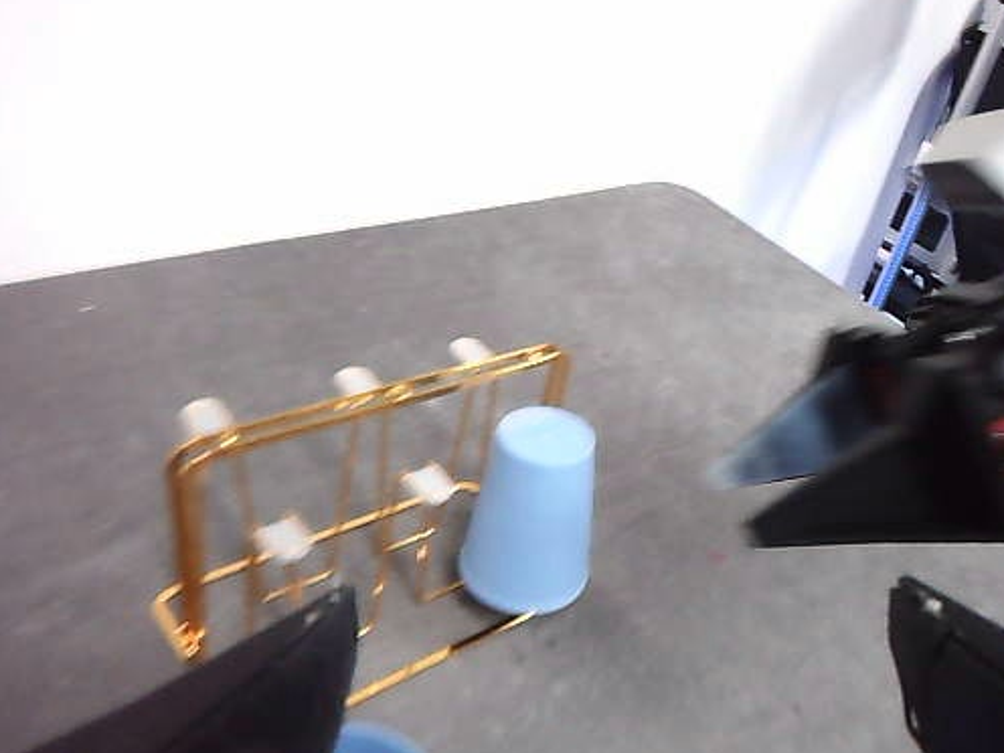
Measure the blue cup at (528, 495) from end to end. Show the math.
True size ≈ 13.3 cm
Endpoints: (522, 613), (533, 407)
Apparent size = √((533 − 522)² + (613 − 407)²) = 206 px
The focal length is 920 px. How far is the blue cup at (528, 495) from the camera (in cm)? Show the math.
Depth = focal length × true size / apparent size = 920 × 13.3 / 206 = 59.4 cm
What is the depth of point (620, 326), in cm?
90.5
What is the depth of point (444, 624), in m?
0.594
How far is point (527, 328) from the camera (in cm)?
86.9
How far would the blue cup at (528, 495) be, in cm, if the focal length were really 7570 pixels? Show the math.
Depth = focal length × true size / apparent size = 7570 × 13.3 / 206 = 488.7 cm
